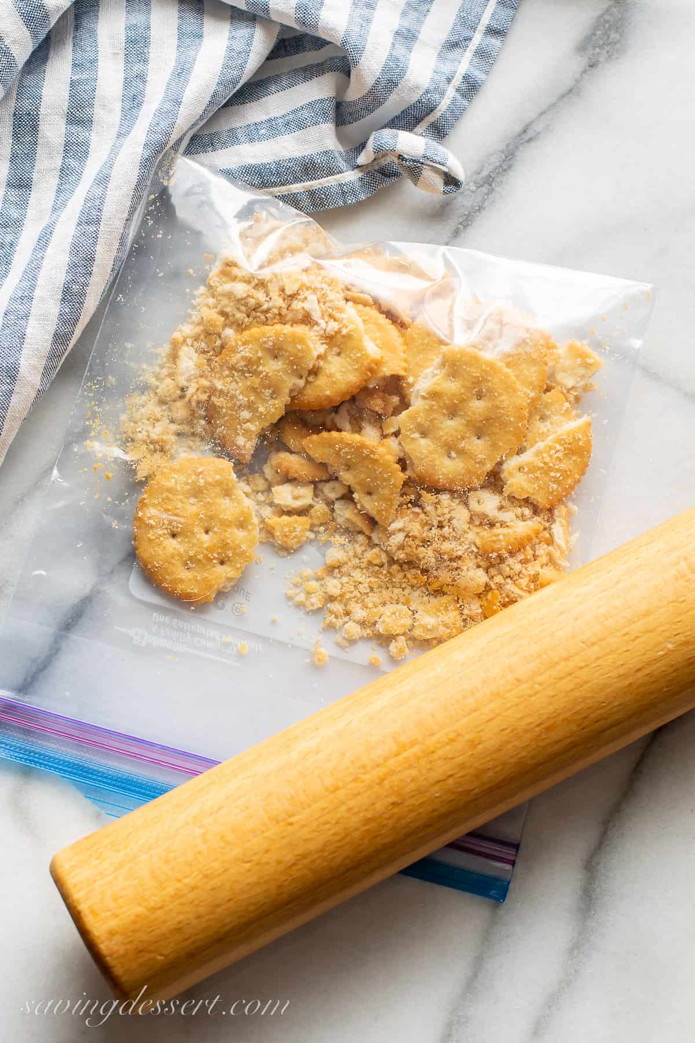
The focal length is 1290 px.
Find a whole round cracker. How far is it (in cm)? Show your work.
Position in the image: (194, 528)
Edges: (193, 601), (196, 457)
Size in the image = sqrt((196 - 193)^2 + (601 - 457)^2) = 144 px
Actual size: about 4.7 cm
Distance from the camera = focal length * actual size / size in the image = 1290 * 4.7 / 144 = 42.1 cm
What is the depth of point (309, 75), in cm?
45.0
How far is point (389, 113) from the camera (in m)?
0.454
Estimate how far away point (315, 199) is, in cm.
45.1
